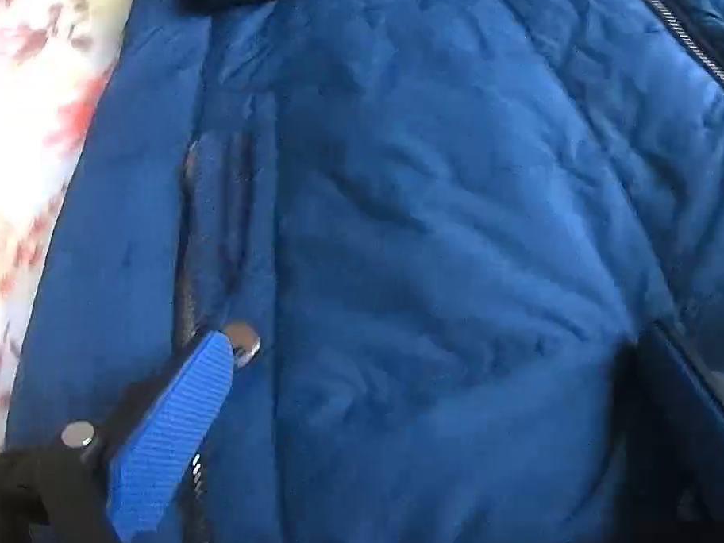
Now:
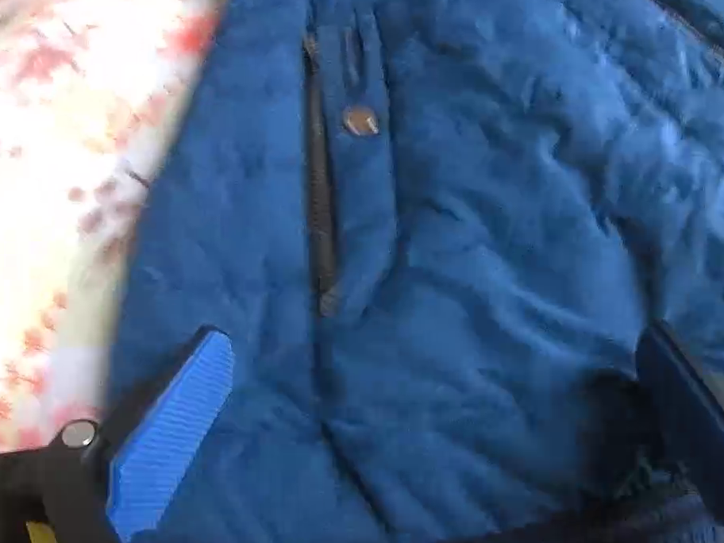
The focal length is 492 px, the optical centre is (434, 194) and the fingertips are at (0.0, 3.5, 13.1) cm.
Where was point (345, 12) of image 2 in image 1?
[240, 96]
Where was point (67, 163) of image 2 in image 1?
out of view
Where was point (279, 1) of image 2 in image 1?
[164, 74]
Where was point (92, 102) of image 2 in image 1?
out of view
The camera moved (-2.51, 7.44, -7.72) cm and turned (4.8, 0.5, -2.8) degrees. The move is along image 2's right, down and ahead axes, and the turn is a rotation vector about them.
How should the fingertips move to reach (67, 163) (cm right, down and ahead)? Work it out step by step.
Match in image 1: out of view, so can't triangulate
Depth by eye ≈ 19.8 cm
Right of the camera ≈ -18.6 cm
Down from the camera ≈ -1.6 cm
Offset = (right, down, depth) - fingertips = (-18.6, -1.6, 19.8) - (0.0, 3.5, 13.1) = (-18.6, -5.1, 6.7) cm
Is that point where the fingertips would close? no
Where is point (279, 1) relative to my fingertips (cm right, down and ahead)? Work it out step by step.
Match in image 1: (164, 74)
Lens distortion: too large to triangulate
Depth by eye ≈ 27.1 cm
Right of the camera ≈ -9.4 cm
Down from the camera ≈ -11.7 cm
Offset = (right, down, depth) - fingertips = (-9.4, -11.7, 27.1) - (0.0, 3.5, 13.1) = (-9.4, -15.2, 14.0) cm
Is that point where the fingertips would close? no
